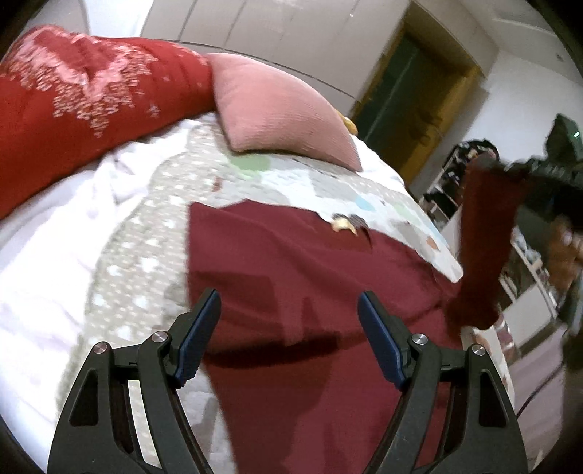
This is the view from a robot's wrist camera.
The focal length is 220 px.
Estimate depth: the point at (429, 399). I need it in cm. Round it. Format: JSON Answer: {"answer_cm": 4}
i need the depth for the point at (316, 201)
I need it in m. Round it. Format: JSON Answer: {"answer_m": 0.38}
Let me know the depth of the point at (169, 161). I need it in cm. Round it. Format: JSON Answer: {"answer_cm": 28}
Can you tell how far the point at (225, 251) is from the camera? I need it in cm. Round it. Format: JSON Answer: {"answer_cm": 20}
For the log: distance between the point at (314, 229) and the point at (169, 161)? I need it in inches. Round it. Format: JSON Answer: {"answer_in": 9}
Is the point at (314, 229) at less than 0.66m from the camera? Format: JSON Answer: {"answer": true}
